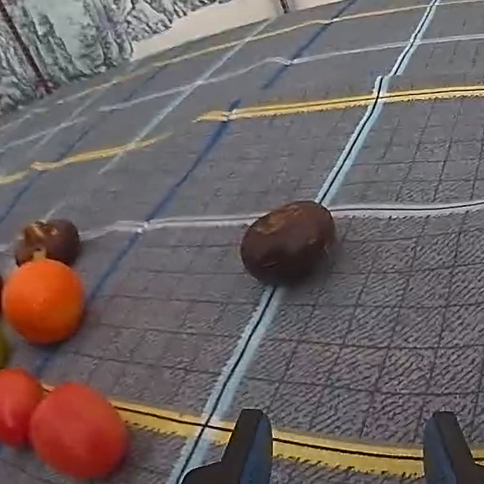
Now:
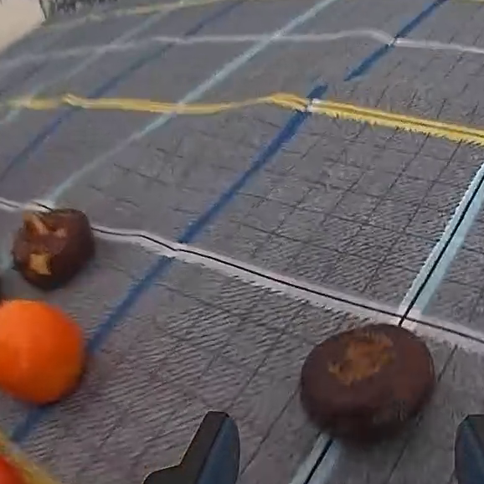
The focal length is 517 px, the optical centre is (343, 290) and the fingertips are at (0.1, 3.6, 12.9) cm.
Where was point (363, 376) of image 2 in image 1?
[280, 227]
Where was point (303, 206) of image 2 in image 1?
[234, 175]
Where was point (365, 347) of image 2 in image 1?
[281, 214]
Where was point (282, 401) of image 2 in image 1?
[236, 281]
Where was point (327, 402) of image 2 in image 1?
[258, 251]
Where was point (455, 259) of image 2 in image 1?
[348, 172]
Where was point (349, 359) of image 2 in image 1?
[270, 223]
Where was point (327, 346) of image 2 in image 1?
[255, 223]
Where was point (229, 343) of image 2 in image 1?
[192, 263]
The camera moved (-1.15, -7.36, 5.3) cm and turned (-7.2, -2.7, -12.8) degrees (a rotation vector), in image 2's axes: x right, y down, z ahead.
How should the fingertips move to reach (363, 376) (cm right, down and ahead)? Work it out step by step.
In image 1: (280, 227)
Lens distortion: small
Without the rotation = (280, 227) rotated by (7.2, 2.7, 12.8) degrees = (326, 151)
Shift in y = 151 - 376 = -225 px
Pixels from centre = 151 - 290 = -139 px
Depth = (focal length · move down - pixels from centre · move ahead) / shift = (517 · (-7.36) - (-139) · 5.3) / (-225) = (-3805.12 - (-736.7)) / (-225) = -3068.42 / (-225) = 13.6 cm
Right of the camera = (x - centre x) · depth / focal length = (363 - 343) · 13.6 / 517 = 0.5 cm
Down from the camera = (y - centre y) · depth / focal length = (376 - 290) · 13.6 / 517 = 2.3 cm
Offset = (right, down, depth) - fingertips = (0.5, 2.3, 13.6) - (0.1, 3.6, 12.9) = (0.4, -1.3, 0.7) cm
Would the fingertips close on that exact spot? maybe
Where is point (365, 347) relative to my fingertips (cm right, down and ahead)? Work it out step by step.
In image 1: (281, 214)
Lens distortion: small
Without the rotation = (281, 214) rotated by (7.2, 2.7, 12.8) degrees = (330, 137)
Shift in y = 137 - 347 = -210 px
Pixels from centre = 137 - 290 = -153 px
Depth = (focal length · move down - pixels from centre · move ahead) / shift = (517 · (-7.36) - (-153) · 5.3) / (-210) = (-3805.12 - (-810.9)) / (-210) = -2994.22 / (-210) = 14.3 cm
Right of the camera = (x - centre x) · depth / focal length = (365 - 343) · 14.3 / 517 = 0.6 cm
Down from the camera = (y - centre y) · depth / focal length = (347 - 290) · 14.3 / 517 = 1.6 cm
Offset = (right, down, depth) - fingertips = (0.6, 1.6, 14.3) - (0.1, 3.6, 12.9) = (0.5, -2.0, 1.4) cm
Would the fingertips close on that exact spot? no
